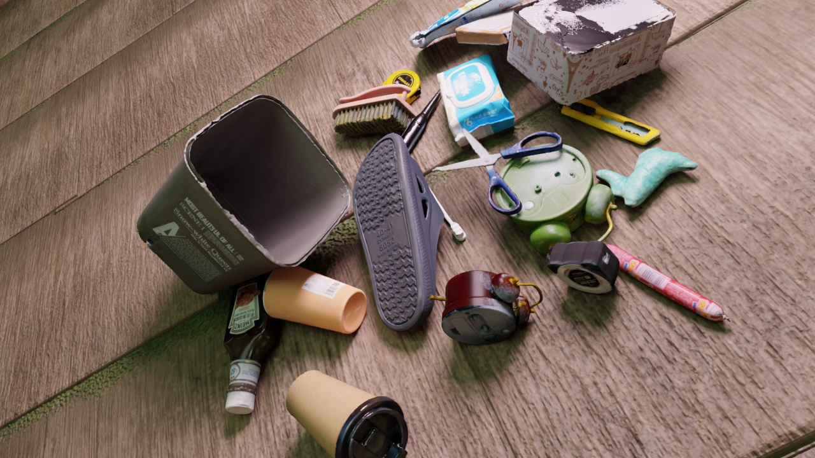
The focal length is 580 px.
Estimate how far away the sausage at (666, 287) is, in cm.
62.3
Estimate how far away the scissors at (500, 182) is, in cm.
73.2
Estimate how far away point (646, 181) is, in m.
0.68
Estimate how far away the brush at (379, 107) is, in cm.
94.0
